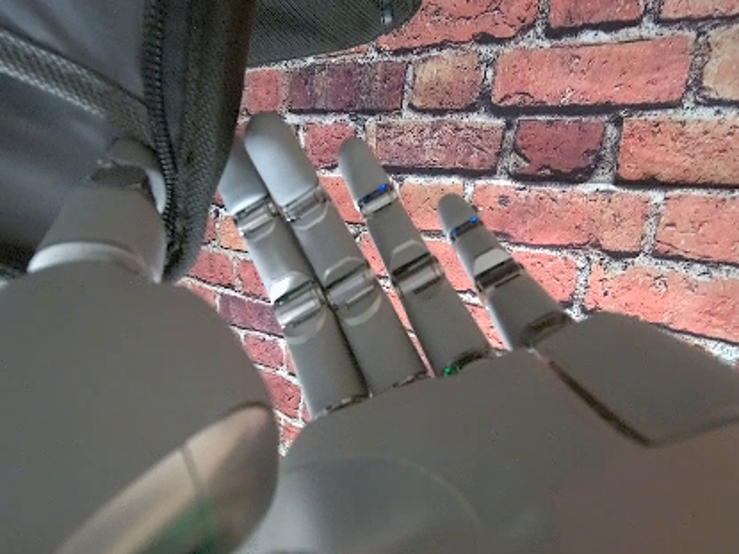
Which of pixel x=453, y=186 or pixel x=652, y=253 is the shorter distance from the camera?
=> pixel x=652, y=253
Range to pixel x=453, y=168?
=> 19.5 inches
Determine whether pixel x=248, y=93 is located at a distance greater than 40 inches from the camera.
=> no
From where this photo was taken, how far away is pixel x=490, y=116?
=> 18.6 inches
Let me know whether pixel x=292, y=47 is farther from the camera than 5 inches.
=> yes
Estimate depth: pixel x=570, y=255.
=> 17.9 inches
